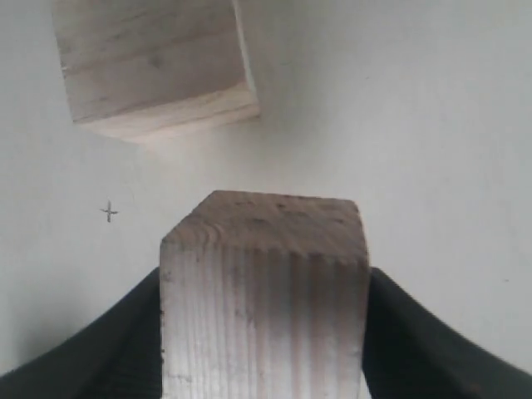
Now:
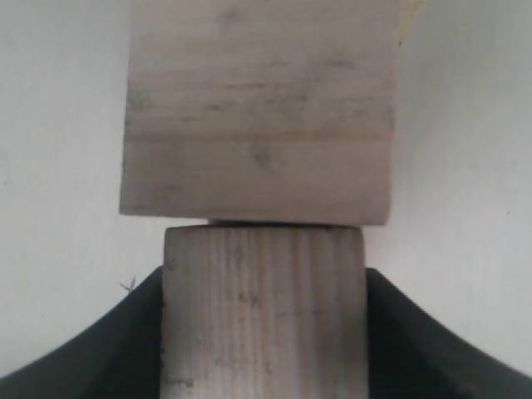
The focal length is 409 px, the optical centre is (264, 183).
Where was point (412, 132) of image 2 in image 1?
[274, 41]
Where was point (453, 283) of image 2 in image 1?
[327, 141]
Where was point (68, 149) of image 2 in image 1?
[24, 119]
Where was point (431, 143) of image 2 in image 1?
[289, 45]
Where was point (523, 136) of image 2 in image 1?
[350, 24]
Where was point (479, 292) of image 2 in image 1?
[345, 141]
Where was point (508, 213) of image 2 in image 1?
[352, 81]
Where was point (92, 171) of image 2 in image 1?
[48, 131]
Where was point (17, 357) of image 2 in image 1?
[29, 283]
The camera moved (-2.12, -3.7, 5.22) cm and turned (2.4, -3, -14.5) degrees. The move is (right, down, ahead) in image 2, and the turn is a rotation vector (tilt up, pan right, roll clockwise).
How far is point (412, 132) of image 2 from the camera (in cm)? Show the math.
Same point in image 1: (274, 41)
Lens distortion: small
With the camera's turn undone = (274, 41) rotated by (-2.4, 3, 14.5) degrees = (328, 69)
Disparity in x = 328 - 412 = -84 px
Pixels from centre = 328 - 264 = 64 px
Depth = (focal length * move right - pixels from centre * move ahead) / disparity = (409 * (-2.12) - 64 * 5.22) / (-84) = (-867.08 - 334.08) / (-84) = -1201.16 / (-84) = 14.3 cm
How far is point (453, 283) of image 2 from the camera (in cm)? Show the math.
Same point in image 1: (327, 141)
Lens distortion: small
With the camera's turn undone = (327, 141) rotated by (-2.4, 3, 14.5) degrees = (355, 178)
Disparity in y = 178 - 283 = -105 px
Pixels from centre = 178 - 183 = -5 px
Depth = (focal length * move down - pixels from centre * move ahead) / disparity = (409 * (-3.7) - (-5) * 5.22) / (-105) = (-1513.3 - (-26.1)) / (-105) = -1487.2 / (-105) = 14.2 cm
